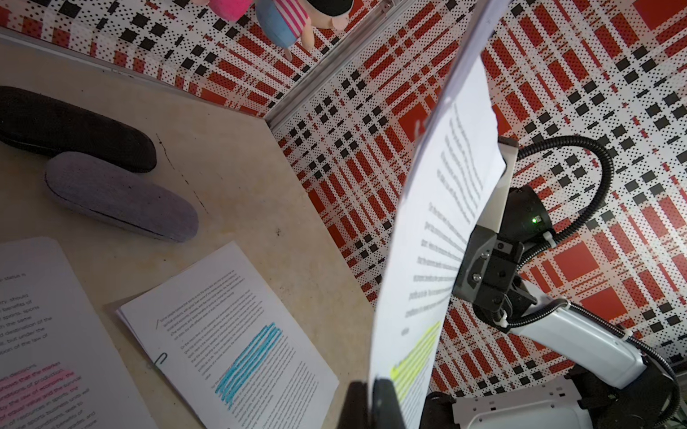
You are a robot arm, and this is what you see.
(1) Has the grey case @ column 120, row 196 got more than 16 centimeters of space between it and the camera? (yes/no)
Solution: Yes
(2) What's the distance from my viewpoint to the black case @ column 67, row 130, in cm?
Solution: Roughly 36.9 centimeters
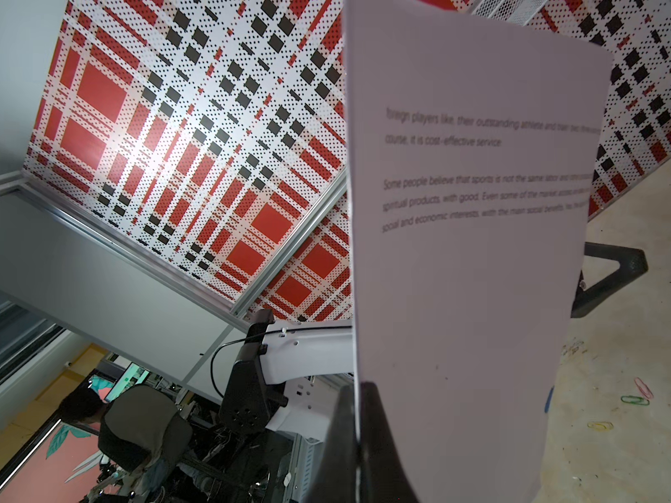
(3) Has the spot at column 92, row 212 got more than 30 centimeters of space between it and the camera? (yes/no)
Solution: Yes
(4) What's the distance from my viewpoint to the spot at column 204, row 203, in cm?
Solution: Roughly 63.4 centimeters
